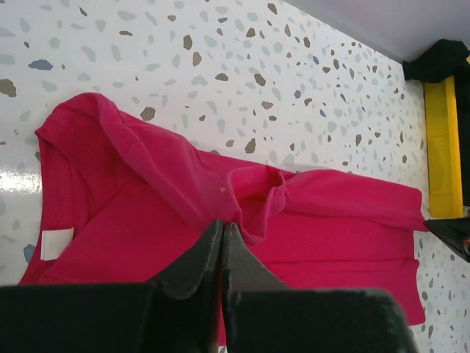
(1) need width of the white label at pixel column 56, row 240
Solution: 0.025 metres
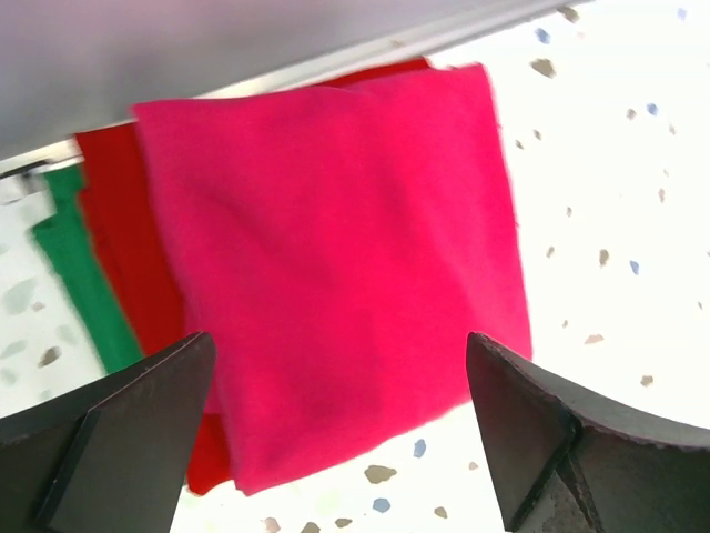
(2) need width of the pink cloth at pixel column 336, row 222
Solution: 0.206 metres
